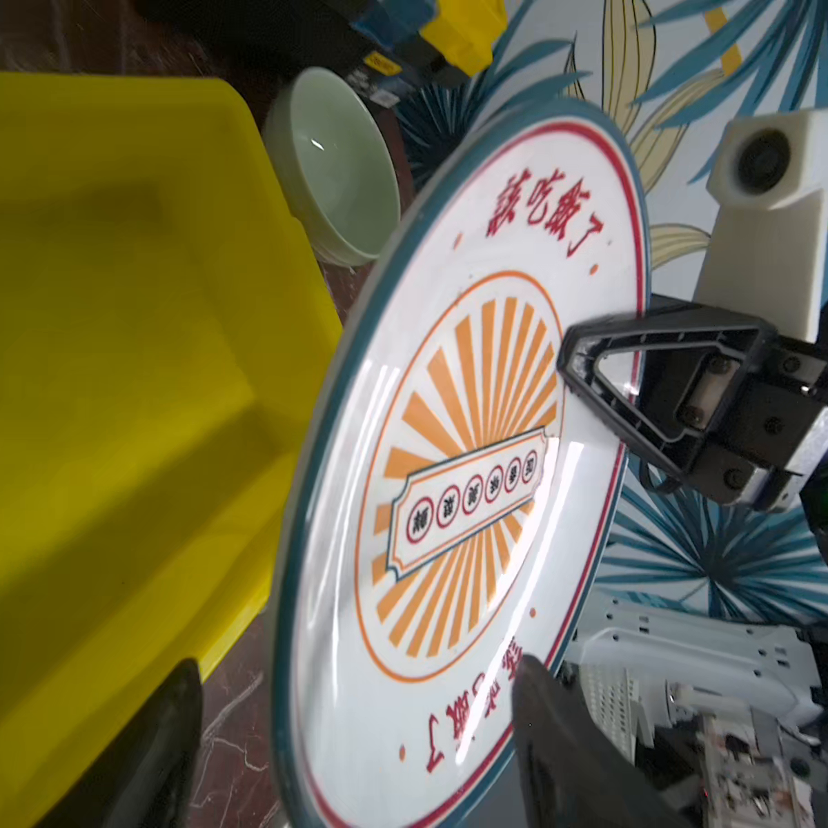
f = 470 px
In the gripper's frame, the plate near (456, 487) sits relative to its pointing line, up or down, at one centimetre up.
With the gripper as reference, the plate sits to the right.
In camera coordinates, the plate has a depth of thirteen centimetres.
